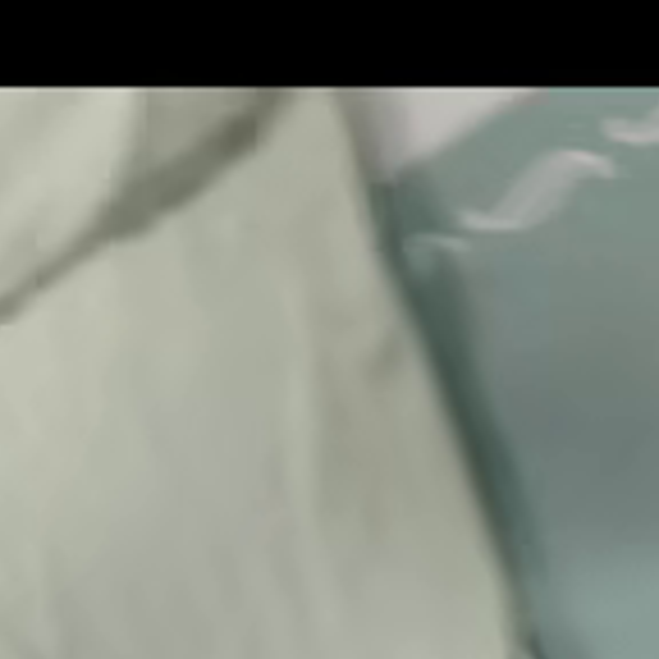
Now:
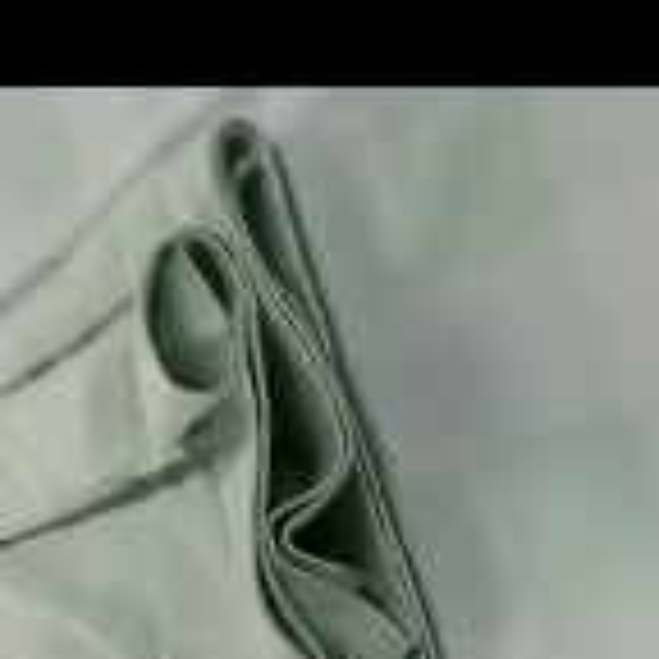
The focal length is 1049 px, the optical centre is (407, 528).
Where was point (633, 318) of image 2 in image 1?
out of view
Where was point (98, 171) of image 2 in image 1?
out of view
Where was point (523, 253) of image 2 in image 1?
out of view
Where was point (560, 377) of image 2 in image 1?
out of view
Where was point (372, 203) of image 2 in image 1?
out of view
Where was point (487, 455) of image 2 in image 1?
out of view
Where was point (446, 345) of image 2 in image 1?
out of view
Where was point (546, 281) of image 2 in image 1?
out of view
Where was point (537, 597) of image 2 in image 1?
out of view
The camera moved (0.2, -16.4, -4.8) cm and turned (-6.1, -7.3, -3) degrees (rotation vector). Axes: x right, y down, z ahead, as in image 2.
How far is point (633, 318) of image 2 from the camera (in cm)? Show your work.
Same point in image 1: out of view, so can't triangulate
Depth ≈ 20.1 cm
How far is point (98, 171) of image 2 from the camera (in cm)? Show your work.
Same point in image 1: out of view, so can't triangulate
Depth ≈ 31.4 cm
